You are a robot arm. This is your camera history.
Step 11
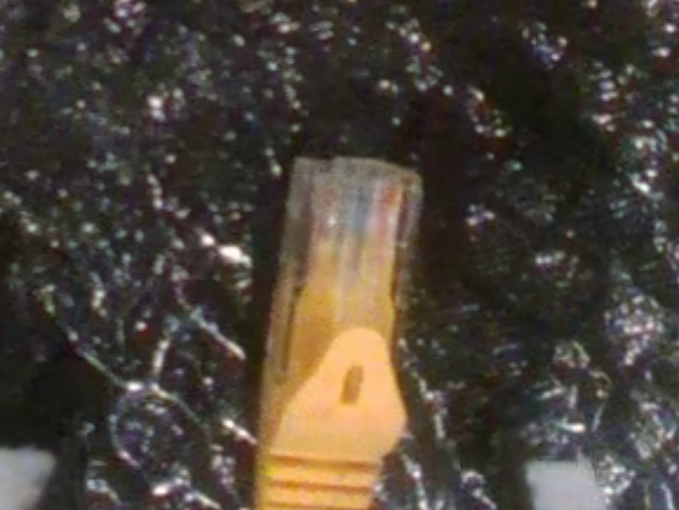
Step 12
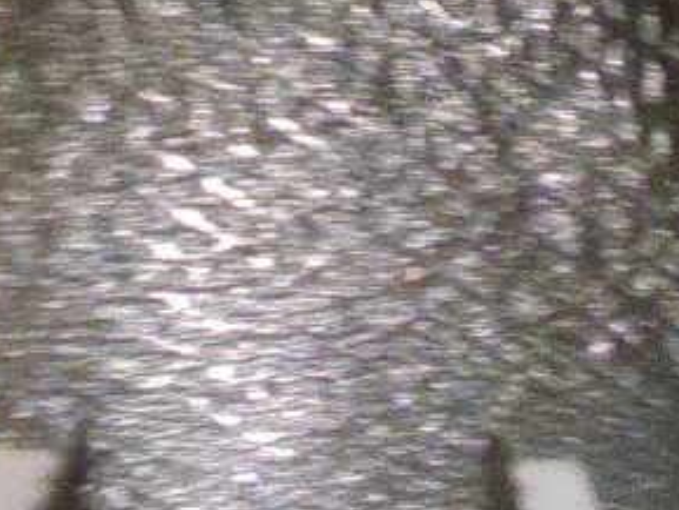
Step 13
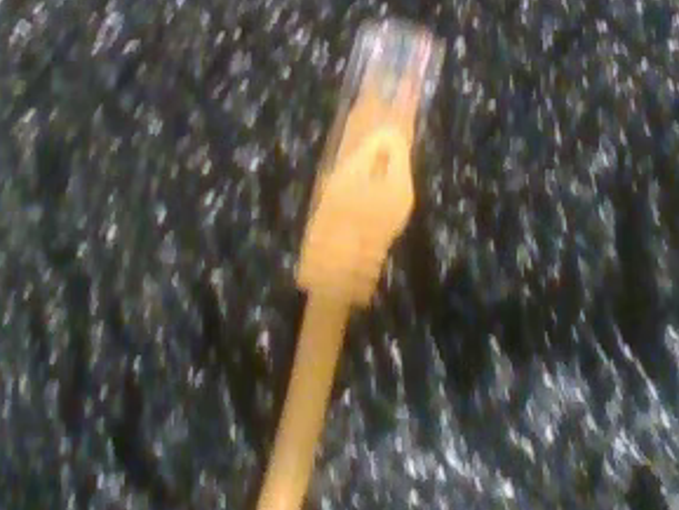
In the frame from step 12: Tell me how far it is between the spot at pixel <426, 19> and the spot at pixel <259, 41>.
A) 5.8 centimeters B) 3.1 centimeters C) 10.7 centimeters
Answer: B) 3.1 centimeters
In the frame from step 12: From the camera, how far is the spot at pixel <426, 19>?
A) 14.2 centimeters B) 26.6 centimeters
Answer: B) 26.6 centimeters
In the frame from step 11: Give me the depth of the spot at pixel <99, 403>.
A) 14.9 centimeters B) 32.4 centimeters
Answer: A) 14.9 centimeters
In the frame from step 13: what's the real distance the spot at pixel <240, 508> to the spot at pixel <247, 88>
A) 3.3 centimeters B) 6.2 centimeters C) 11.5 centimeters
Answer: B) 6.2 centimeters
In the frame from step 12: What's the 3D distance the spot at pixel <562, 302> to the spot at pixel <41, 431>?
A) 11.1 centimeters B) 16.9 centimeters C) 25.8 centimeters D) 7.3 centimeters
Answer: A) 11.1 centimeters
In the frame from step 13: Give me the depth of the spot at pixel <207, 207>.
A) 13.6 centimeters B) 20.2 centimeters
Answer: B) 20.2 centimeters
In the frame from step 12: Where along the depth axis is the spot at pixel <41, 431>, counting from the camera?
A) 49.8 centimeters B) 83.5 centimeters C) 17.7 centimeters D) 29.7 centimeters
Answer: D) 29.7 centimeters
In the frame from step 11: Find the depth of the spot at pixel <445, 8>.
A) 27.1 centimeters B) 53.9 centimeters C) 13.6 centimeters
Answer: C) 13.6 centimeters
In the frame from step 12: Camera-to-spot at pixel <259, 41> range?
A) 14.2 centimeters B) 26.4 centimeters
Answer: B) 26.4 centimeters
